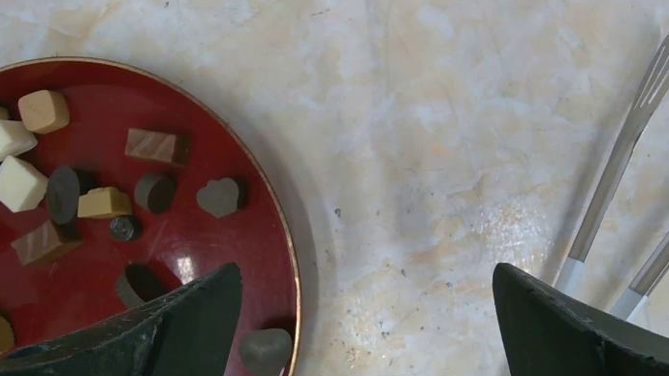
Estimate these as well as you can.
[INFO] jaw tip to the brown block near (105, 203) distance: 20.3 cm
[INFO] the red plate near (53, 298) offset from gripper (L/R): 22.0 cm left
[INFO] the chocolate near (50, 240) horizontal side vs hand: Left
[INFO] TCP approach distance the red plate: 6.0 cm
